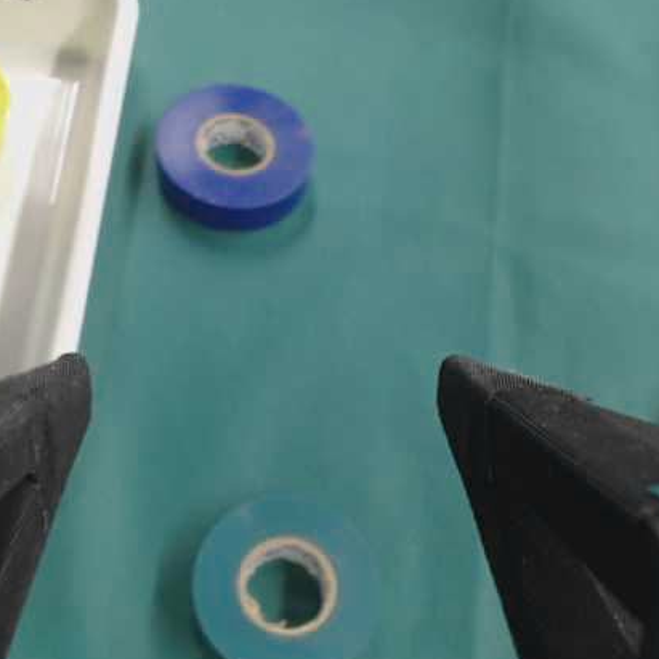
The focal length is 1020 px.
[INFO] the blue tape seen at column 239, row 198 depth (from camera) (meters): 0.47
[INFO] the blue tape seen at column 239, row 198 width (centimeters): 7
